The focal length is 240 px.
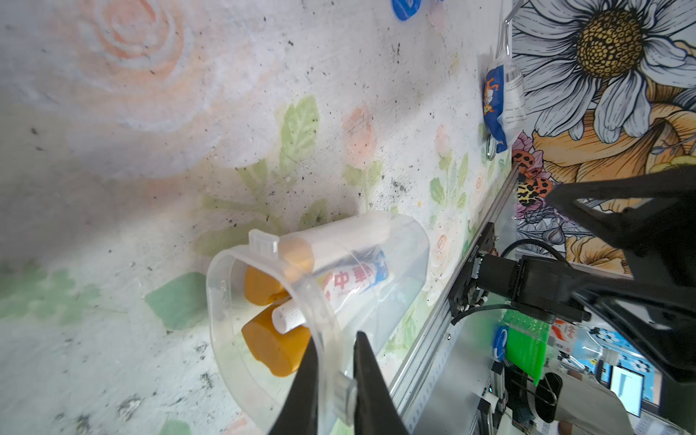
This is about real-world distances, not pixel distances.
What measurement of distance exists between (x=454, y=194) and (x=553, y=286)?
0.620ft

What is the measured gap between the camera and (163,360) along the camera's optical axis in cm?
13.1

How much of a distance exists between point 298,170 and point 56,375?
0.15 metres

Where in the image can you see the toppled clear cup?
(406, 241)

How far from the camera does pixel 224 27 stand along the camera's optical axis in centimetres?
13.0

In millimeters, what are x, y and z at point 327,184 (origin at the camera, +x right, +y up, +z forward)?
(-10, 19, 193)

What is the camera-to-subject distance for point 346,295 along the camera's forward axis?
0.13 m

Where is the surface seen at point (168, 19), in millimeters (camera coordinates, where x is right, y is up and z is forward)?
(-80, 84, 114)

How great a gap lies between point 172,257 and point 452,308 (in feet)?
1.39

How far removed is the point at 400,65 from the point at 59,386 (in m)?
0.30

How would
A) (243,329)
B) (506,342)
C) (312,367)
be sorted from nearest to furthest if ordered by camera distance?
(312,367) → (243,329) → (506,342)

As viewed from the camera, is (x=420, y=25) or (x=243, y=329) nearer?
(x=243, y=329)

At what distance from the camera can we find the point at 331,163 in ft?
0.63

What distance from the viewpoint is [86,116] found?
0.10 m

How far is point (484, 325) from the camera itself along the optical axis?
59.2cm

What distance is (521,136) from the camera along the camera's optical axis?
0.58m

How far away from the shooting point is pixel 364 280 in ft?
0.47

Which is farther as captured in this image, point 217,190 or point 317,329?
point 217,190
